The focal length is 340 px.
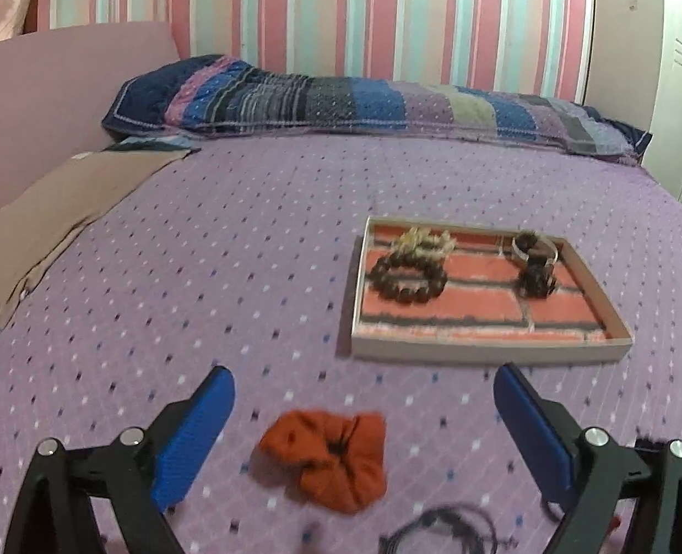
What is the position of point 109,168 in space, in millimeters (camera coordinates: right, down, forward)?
(-626, -284, 720)

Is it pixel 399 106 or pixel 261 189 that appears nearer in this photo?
pixel 261 189

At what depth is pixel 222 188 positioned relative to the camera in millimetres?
679

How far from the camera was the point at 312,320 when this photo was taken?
1.233 ft

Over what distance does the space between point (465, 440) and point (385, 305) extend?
185 millimetres

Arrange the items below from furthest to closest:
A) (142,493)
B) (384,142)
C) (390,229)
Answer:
(384,142), (390,229), (142,493)

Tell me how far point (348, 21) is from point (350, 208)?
4.363 feet

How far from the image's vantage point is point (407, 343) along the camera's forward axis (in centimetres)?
30.9

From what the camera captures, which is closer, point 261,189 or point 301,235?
point 301,235

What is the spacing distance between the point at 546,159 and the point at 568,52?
1.062 meters

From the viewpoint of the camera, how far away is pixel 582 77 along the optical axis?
1.313 m

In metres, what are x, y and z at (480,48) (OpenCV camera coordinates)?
(0.695, -1.170, 1.335)

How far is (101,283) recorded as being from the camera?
41.9cm

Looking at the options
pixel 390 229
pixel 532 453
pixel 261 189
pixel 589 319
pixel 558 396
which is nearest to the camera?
pixel 532 453

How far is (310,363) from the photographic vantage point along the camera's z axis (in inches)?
12.80

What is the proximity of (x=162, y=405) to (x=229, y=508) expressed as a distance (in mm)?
120

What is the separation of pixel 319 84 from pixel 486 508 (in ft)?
4.500

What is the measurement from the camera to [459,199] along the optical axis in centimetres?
63.0

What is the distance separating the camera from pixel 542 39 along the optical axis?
1.234 meters

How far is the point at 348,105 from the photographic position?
101.5 centimetres

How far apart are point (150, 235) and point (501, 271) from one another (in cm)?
57.0

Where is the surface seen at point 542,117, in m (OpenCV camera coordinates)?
(0.758, -0.609, 1.020)
